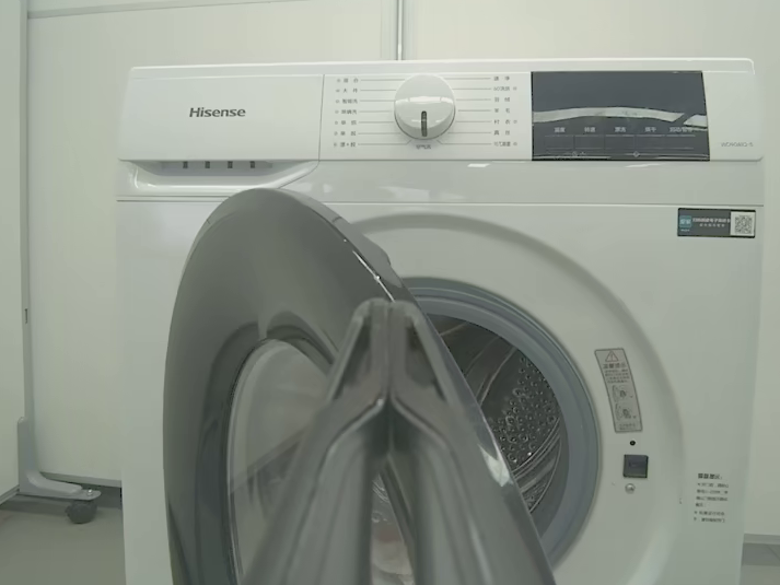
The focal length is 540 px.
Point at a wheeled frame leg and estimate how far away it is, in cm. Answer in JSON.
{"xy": [35, 486], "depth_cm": 113.7}
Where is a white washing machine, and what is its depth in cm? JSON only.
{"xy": [546, 182], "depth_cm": 44.2}
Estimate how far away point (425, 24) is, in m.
1.01
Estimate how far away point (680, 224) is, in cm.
42.7
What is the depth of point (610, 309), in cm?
44.2
